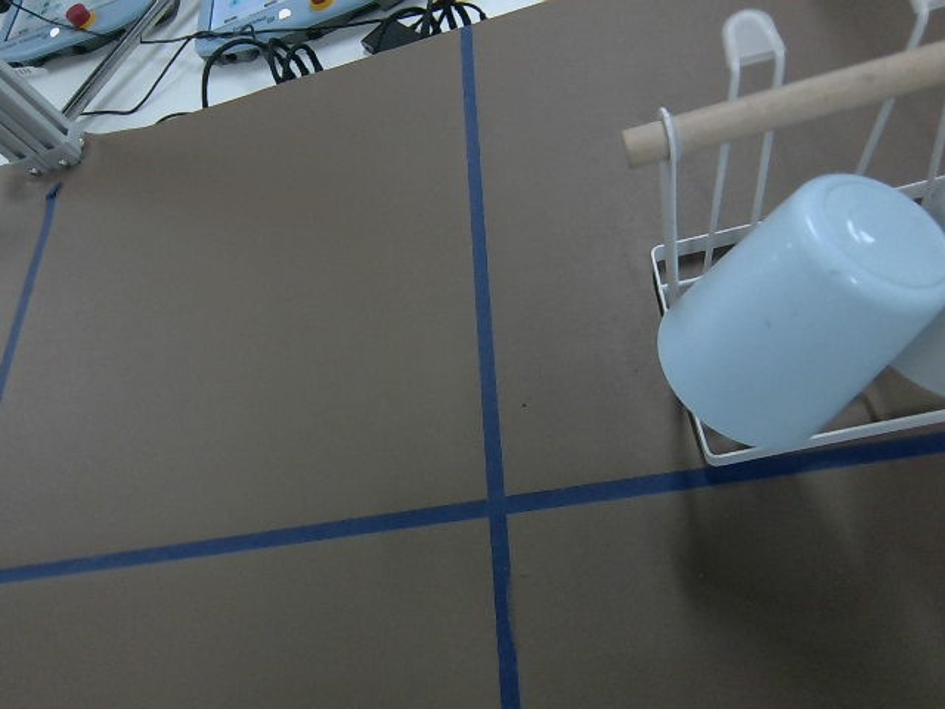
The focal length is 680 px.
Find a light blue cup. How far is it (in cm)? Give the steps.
Location: (795, 321)
Opposite edges: (696, 414), (917, 205)
Size in the image = √((917 − 696)² + (414 − 205)²) = 304 px
Actual size ≈ 10.1 cm
Depth = focal length × actual size ÷ size in the image = 680 × 10.1 ÷ 304 = 22.6 cm
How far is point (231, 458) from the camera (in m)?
0.44
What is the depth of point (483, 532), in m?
0.37
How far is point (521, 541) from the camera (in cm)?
36.2
